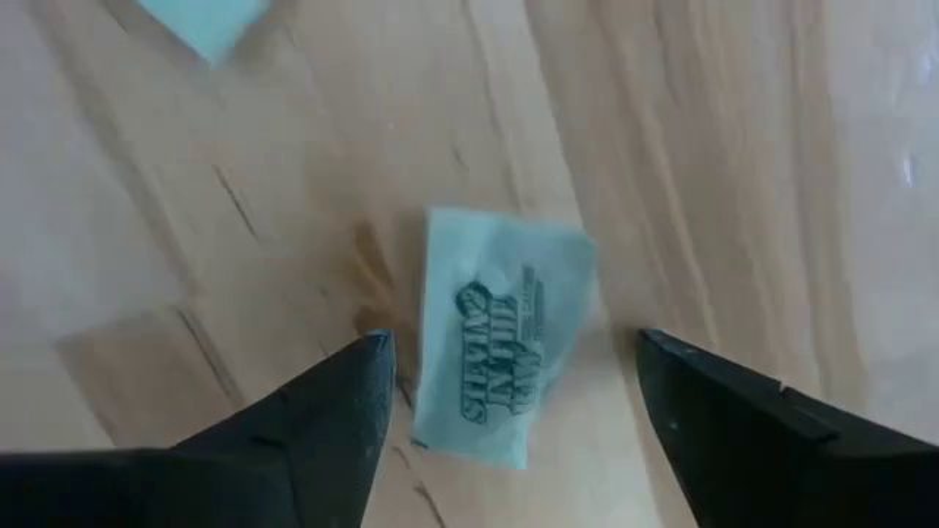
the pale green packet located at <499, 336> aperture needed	3.3 cm
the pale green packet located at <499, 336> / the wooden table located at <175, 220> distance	7.4 cm
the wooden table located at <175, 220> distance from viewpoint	10.1 cm
